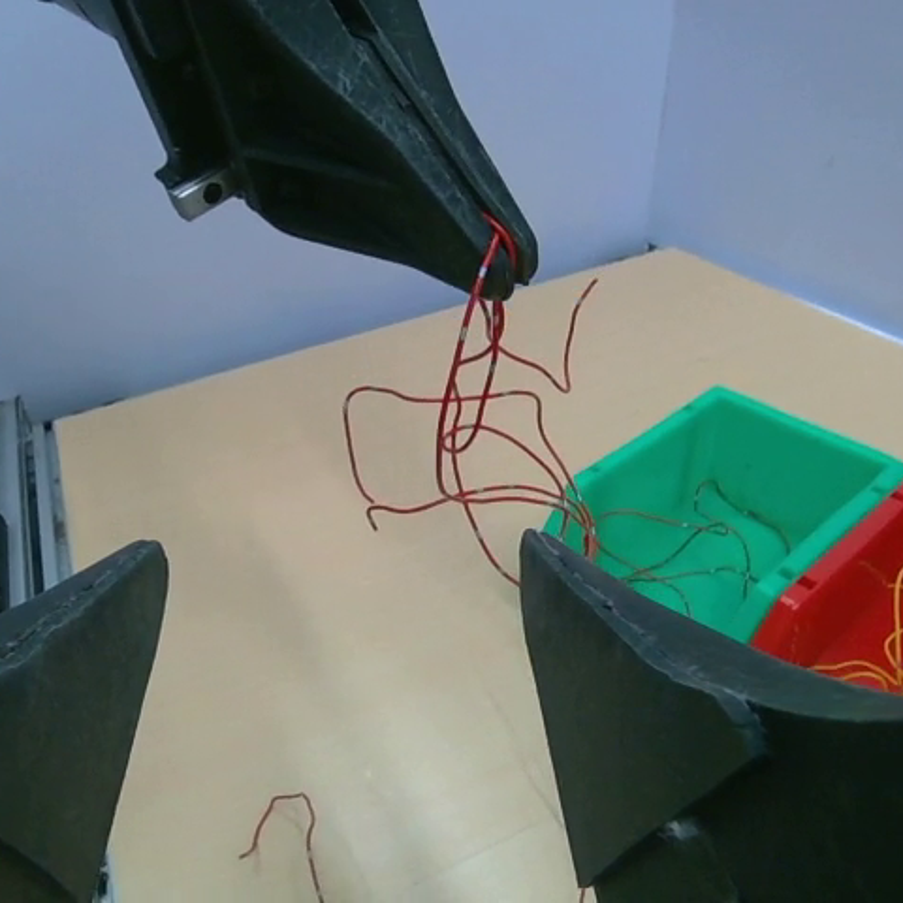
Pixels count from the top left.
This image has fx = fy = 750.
- the green plastic bin at (749, 490) sideways correction: Right: 25.2 cm.
- required lateral move for the red plastic bin at (834, 619): Right.
